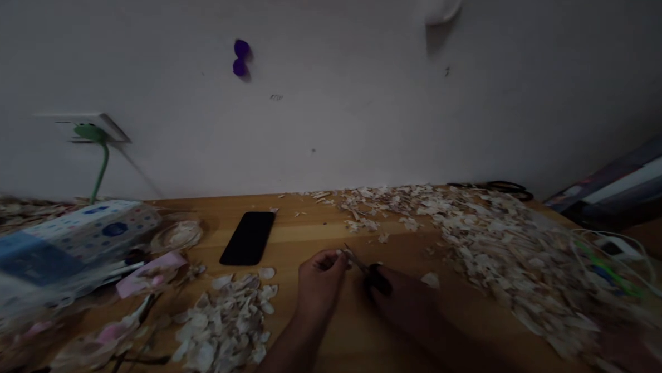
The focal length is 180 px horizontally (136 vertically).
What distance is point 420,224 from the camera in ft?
1.52

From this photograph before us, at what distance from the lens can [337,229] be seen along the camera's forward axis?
445 millimetres

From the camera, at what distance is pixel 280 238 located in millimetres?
420

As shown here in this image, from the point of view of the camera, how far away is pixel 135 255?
13.66 inches

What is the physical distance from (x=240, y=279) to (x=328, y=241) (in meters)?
0.20

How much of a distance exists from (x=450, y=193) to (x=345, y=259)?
1.474 ft

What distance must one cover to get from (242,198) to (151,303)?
1.026 feet

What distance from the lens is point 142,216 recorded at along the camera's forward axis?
0.36 metres

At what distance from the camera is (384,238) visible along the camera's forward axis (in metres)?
0.43

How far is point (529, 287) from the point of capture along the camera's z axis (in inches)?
13.86

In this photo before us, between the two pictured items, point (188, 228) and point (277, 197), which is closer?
point (188, 228)

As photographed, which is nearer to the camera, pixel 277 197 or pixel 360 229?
pixel 360 229

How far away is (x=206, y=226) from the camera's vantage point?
1.414ft

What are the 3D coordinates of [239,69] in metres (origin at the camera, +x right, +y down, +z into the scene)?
(-0.150, -0.252, 0.267)

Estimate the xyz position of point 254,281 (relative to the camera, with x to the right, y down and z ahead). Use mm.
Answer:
(-146, 238, 337)

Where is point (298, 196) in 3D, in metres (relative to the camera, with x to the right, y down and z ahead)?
(-0.099, 0.039, 0.534)

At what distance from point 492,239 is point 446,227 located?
0.09 m

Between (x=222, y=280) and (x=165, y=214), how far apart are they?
0.27 meters

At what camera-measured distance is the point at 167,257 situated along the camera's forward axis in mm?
348

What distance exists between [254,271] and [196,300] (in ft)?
0.34
